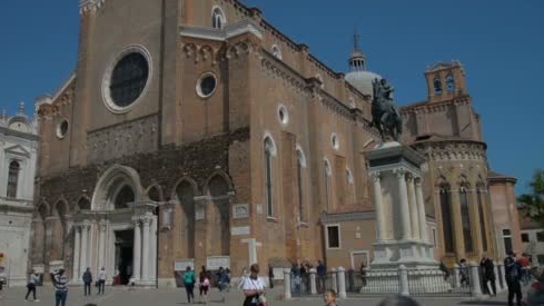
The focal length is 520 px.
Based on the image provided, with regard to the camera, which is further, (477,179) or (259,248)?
(477,179)

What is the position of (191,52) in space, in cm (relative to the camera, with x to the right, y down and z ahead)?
(-417, -522, 2694)

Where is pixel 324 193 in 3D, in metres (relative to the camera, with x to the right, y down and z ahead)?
(2.95, 2.26, 29.73)

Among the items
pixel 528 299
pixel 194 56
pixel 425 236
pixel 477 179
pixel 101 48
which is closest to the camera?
pixel 528 299

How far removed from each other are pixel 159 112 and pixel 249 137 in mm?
6426

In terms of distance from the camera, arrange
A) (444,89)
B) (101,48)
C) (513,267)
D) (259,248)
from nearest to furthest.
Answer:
(513,267) → (259,248) → (101,48) → (444,89)

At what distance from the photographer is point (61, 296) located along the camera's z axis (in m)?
13.5

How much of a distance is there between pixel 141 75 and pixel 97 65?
15.0 feet

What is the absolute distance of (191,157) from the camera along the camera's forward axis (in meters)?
25.3

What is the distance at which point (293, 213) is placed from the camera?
1007 inches

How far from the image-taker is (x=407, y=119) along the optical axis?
49721 mm

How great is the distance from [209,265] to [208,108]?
25.2ft

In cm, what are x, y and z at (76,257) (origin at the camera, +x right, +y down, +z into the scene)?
(-1064, 568, 2797)

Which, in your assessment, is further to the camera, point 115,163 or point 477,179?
point 477,179

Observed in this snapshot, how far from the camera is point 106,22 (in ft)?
106

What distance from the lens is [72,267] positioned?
28.4 metres

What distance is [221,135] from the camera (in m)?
24.8

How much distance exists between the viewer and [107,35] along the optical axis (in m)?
32.0

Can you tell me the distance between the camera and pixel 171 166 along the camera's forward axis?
1020 inches

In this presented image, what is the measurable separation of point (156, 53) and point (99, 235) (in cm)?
1039

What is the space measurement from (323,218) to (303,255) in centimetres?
292

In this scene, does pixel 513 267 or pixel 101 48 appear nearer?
pixel 513 267

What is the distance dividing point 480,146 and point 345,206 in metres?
15.9
